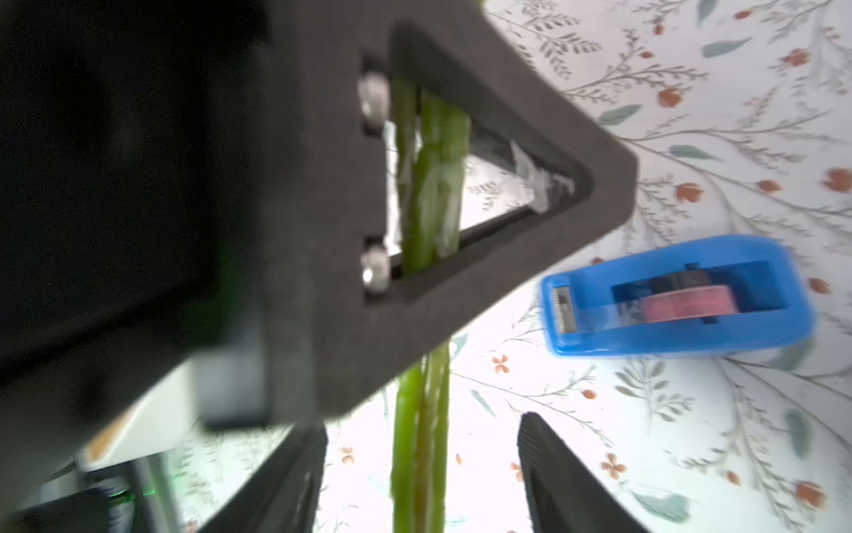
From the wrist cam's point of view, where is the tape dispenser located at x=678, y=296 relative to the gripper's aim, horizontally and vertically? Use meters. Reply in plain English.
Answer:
That's 0.128 m to the right and 0.006 m up.
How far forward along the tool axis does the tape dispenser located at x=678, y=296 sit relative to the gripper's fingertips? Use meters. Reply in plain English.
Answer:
I'd say 0.066 m.
